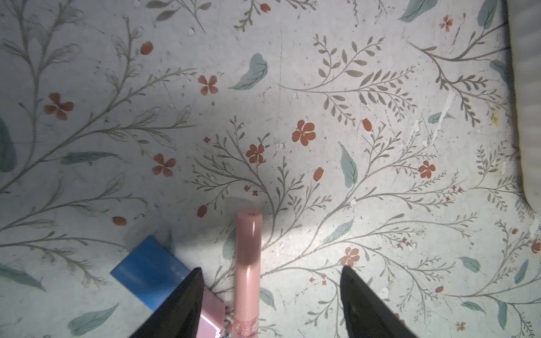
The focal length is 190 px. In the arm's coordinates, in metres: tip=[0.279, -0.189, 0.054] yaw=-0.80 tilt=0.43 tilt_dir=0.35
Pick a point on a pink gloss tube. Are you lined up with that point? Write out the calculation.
Pink gloss tube: pixel (248, 217)
Spot straight below the gripper: (261, 245)
Offset right in the picture ≈ -0.008 m
Offset up in the picture ≈ 0.019 m
Picture right, in the arm's axes = (cos(yaw), sin(yaw)) = (cos(-0.80), sin(-0.80)) = (0.697, -0.717)
Picture up, in the arm's axes = (-sin(yaw), cos(yaw)) = (0.717, 0.697)
Move = offset right × picture right + offset up × picture up = -0.008 × (0.697, -0.717) + 0.019 × (0.717, 0.697) = (0.008, 0.019) m
Goal = tip + move = (0.279, -0.189) + (0.008, 0.019) = (0.287, -0.170) m
Length of the move = √(0.008² + 0.019²) = 0.021 m
Lined up (within 0.02 m)? 0.021 ≥ 0.02, so no
